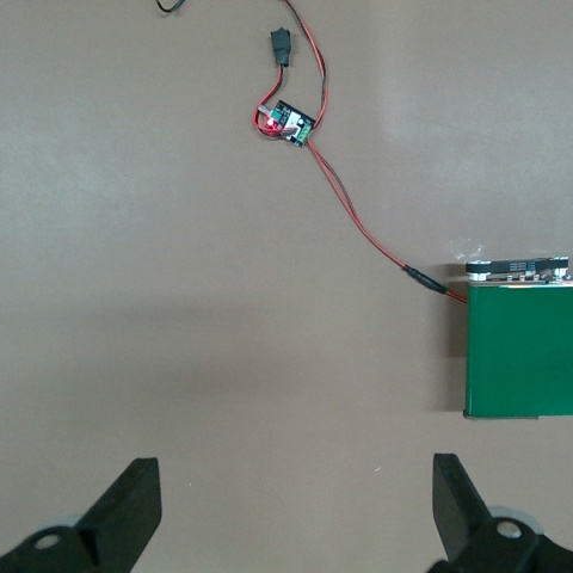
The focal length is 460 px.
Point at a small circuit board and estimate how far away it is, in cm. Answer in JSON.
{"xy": [294, 124], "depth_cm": 53.3}
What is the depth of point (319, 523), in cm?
62.0
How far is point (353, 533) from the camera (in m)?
0.621
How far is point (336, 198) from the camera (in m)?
0.556
